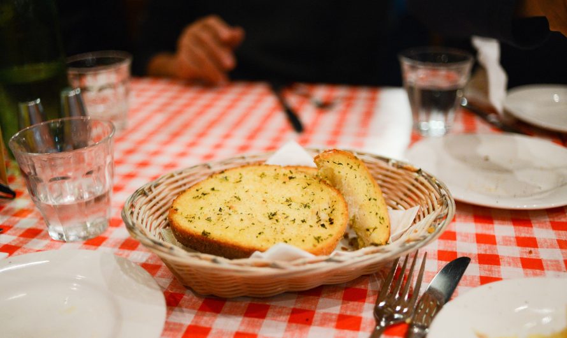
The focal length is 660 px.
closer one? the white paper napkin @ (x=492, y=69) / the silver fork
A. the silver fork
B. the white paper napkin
A

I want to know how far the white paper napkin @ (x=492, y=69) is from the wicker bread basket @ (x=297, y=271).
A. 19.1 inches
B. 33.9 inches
A

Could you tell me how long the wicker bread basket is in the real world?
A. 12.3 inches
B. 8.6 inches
B

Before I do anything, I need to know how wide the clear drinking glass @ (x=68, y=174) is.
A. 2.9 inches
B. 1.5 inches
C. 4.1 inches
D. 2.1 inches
A

